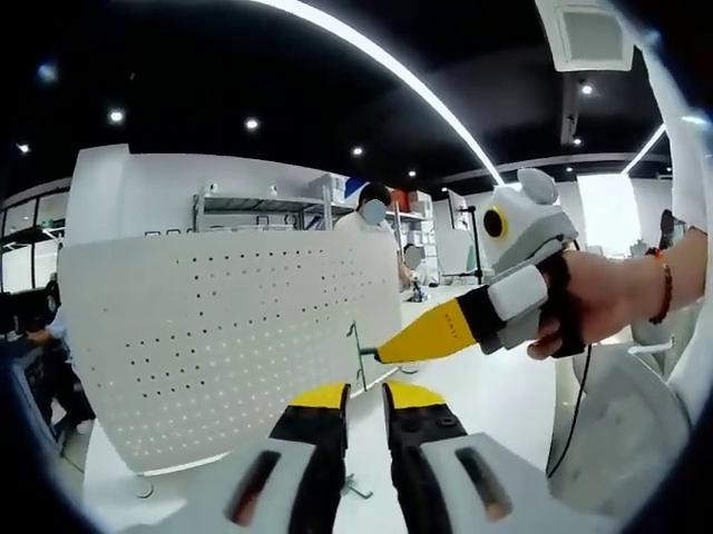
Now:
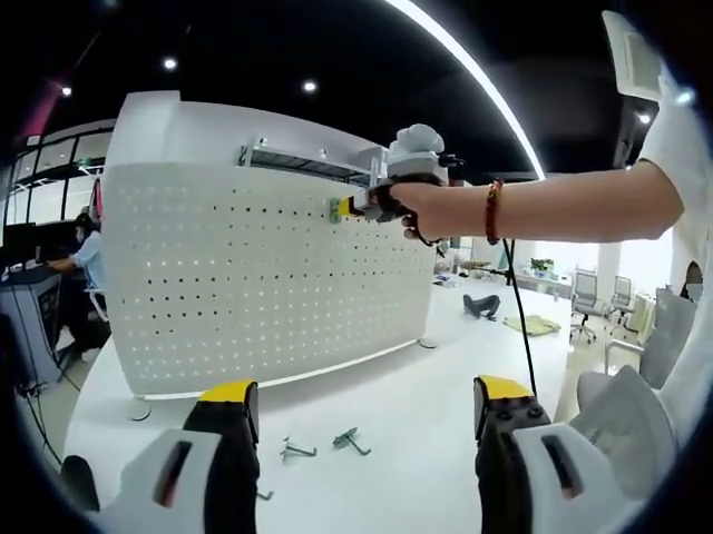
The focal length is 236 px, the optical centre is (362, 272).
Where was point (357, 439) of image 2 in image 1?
[356, 485]
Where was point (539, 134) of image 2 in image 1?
[484, 130]
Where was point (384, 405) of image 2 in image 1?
[377, 444]
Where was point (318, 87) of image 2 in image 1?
[260, 123]
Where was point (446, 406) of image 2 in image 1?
hidden
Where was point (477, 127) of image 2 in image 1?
[421, 136]
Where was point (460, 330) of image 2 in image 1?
hidden
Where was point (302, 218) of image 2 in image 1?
[252, 276]
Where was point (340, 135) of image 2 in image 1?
[288, 168]
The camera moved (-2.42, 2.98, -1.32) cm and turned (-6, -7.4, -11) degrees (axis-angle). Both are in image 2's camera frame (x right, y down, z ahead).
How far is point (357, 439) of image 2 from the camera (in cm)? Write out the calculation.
Match in image 1: (356, 485)
Lens distortion: too large to triangulate
Depth ≈ 27.6 cm
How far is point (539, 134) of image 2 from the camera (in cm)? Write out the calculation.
Match in image 1: (484, 130)
Lens distortion: too large to triangulate
Depth ≈ 240.8 cm
